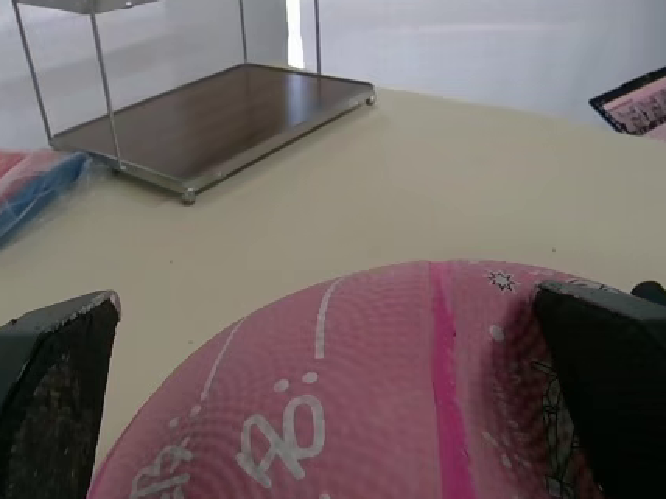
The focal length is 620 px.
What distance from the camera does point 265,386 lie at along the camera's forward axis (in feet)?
0.30

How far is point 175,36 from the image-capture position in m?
0.72

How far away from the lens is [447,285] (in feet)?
0.37

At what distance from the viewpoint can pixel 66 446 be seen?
0.08m

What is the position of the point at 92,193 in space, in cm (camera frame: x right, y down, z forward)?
(-21.0, -4.9, 51.8)

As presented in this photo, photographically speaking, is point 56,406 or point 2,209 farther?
point 2,209

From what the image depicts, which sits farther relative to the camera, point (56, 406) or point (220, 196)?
point (220, 196)

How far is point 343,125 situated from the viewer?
642mm

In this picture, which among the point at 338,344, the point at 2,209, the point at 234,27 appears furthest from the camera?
the point at 234,27

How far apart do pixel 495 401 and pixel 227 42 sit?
0.77 metres

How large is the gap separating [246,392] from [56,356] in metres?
0.03

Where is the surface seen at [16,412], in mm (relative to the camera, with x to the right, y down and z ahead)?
(-34, 17, 62)

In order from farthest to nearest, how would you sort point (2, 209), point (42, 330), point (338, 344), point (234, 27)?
point (234, 27) > point (2, 209) > point (338, 344) > point (42, 330)

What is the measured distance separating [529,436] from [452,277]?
0.03m

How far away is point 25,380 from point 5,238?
0.43 meters

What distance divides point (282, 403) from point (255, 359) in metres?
0.01

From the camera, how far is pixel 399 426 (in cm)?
8.2

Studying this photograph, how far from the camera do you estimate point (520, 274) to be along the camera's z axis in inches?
4.54

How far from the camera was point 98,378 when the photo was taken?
0.09 metres

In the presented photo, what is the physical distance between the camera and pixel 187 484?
84 mm

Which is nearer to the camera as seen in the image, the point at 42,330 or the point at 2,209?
the point at 42,330

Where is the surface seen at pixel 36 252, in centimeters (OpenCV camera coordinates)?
(-22.2, 0.2, 44.0)

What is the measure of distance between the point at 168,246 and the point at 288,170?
149 millimetres
